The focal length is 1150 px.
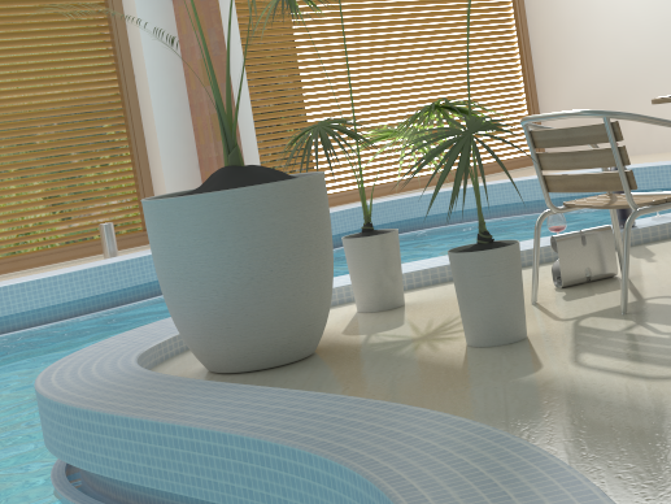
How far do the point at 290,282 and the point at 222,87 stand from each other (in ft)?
22.2

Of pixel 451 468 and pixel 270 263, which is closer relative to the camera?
pixel 451 468

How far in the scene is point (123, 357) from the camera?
14.1ft

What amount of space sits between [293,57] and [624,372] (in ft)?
29.9

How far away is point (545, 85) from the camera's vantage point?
13.7 m

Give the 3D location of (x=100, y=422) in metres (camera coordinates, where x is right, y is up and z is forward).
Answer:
(-0.69, -0.50, 3.46)

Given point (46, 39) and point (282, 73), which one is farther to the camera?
point (282, 73)

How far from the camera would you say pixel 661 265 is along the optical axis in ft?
16.1

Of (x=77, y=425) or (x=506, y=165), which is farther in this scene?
(x=506, y=165)

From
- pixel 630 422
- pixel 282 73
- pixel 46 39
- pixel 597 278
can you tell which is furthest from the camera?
pixel 282 73

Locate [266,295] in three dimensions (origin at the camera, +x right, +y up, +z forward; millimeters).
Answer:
(-230, -145, 3915)

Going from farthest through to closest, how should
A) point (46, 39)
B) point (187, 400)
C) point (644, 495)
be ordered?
point (46, 39) → point (187, 400) → point (644, 495)

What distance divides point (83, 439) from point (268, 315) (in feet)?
2.42

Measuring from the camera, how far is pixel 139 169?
10.5m

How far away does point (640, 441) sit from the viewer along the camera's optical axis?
101 inches

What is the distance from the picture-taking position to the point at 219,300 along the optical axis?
12.8 feet

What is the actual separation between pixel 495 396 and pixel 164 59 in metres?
7.84

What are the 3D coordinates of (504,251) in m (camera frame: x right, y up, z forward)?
(0.56, 0.00, 3.78)

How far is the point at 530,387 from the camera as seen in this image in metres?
3.20

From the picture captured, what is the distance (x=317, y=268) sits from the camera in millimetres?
4022

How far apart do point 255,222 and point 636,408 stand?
1.53 m

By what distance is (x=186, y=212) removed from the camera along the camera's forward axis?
3.89m

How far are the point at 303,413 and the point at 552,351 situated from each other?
98 cm
